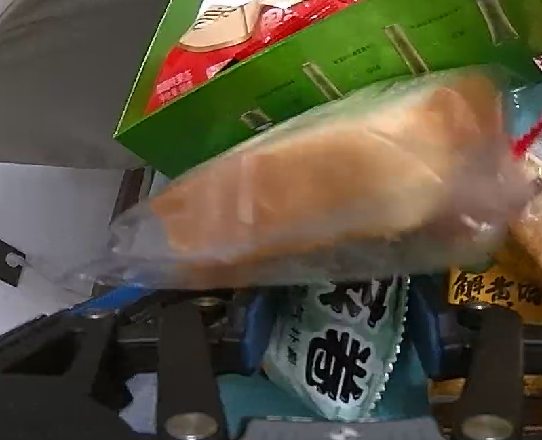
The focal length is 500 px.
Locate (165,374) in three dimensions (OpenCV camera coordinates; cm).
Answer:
(-1.6, 2.4, 7.4)

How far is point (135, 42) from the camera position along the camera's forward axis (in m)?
0.515

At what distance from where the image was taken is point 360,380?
0.405ft

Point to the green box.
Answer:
(403, 36)

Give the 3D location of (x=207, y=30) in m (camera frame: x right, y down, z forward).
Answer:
(-0.033, -0.092, 0.237)

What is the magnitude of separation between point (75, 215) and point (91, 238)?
0.073m

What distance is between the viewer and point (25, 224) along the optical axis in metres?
1.106

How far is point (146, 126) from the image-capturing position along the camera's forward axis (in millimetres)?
231

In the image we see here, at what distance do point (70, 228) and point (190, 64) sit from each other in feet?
3.561

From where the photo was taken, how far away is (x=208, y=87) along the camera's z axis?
0.206m

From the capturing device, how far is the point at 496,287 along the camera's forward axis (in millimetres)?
140

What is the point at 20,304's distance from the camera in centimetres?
104.6

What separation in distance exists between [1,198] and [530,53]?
115.5 cm

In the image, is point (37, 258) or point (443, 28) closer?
point (443, 28)

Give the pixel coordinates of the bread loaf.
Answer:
(335, 178)

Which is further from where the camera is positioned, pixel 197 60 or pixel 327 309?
pixel 197 60

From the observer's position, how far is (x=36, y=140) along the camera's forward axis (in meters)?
0.707

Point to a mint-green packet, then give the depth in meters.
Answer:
(335, 361), 0.127 meters

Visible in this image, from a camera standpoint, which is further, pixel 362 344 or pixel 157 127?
pixel 157 127

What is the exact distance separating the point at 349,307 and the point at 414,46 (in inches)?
4.04
